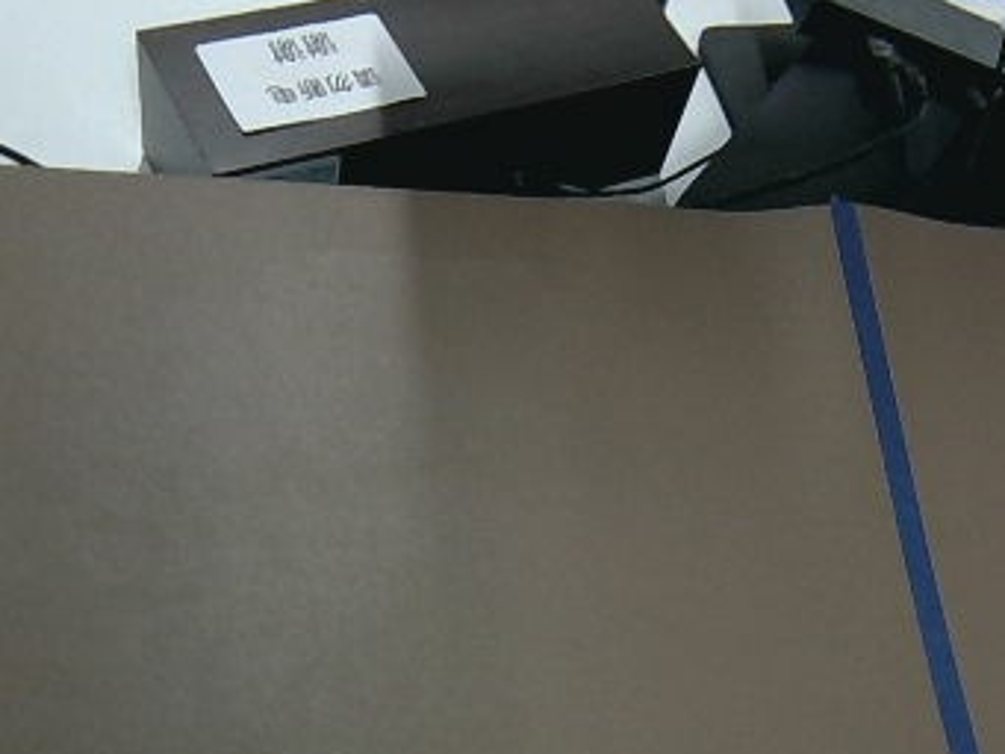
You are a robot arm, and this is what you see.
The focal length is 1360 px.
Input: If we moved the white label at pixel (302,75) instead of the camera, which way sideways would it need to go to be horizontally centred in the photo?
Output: right
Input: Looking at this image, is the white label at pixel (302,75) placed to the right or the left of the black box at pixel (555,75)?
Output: left
